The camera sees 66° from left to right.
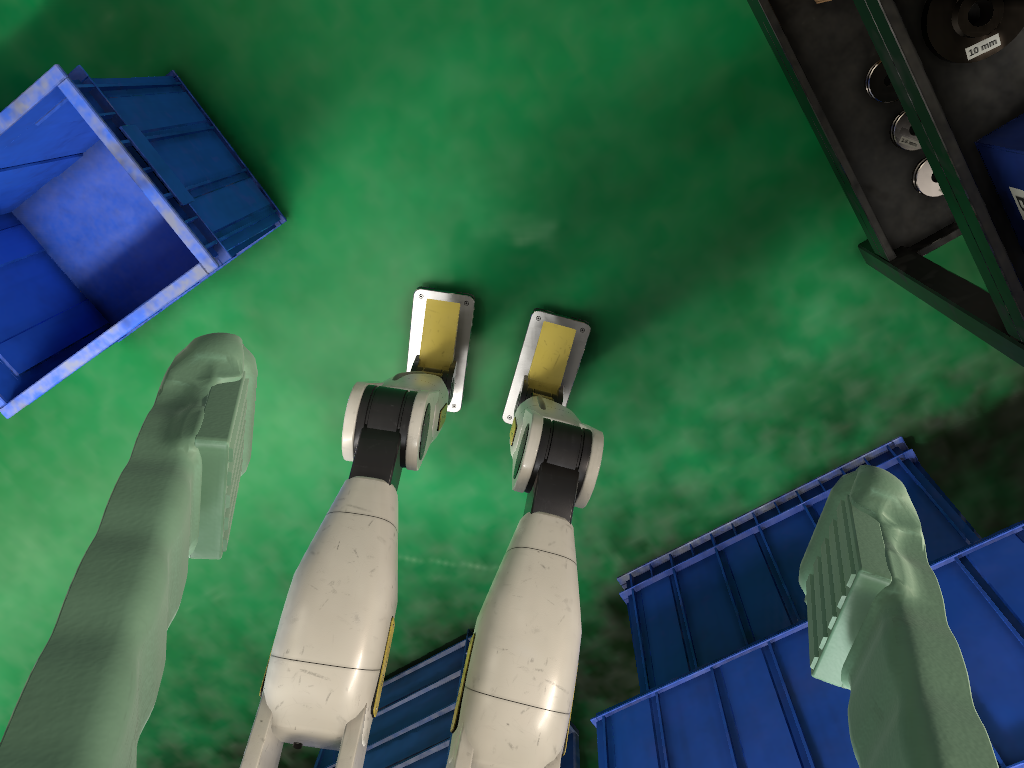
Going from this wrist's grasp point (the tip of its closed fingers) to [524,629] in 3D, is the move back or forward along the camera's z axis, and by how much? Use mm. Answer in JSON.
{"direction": "forward", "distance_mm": 571}

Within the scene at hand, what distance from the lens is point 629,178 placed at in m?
1.291

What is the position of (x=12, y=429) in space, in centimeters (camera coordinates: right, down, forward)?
(-97.5, 8.9, 153.6)

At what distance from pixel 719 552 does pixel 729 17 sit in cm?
92.3

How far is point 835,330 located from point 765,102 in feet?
1.339

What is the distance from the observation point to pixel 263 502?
1567 mm

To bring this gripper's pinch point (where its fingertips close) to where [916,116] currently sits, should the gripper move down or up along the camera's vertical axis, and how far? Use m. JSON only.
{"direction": "up", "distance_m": 0.280}

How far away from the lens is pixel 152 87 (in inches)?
46.18

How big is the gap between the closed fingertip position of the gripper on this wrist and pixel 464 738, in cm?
61.5

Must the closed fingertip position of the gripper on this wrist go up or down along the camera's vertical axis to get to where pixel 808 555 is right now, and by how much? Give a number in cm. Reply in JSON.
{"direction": "down", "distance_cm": 2.0}

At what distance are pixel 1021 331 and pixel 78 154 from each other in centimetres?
137.1

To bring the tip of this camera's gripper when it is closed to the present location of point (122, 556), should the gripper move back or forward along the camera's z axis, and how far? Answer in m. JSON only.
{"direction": "back", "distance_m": 0.071}

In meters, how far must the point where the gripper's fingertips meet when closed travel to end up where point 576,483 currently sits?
0.707

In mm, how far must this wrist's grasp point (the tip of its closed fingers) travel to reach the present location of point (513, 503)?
1377

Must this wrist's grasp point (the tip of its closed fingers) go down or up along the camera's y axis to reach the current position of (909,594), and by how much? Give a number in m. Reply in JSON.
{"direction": "down", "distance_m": 0.019}

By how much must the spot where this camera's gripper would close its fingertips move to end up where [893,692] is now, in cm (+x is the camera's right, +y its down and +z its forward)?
(5.1, 2.9, -5.8)

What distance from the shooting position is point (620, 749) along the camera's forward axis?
1157 millimetres

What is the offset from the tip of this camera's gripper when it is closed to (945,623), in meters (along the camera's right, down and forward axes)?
(0.066, 0.022, -0.045)

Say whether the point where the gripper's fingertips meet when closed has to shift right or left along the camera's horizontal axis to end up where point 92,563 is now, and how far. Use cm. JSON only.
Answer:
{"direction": "left", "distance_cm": 6.0}

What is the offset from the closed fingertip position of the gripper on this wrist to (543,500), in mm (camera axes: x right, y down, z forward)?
(28, 109, 680)
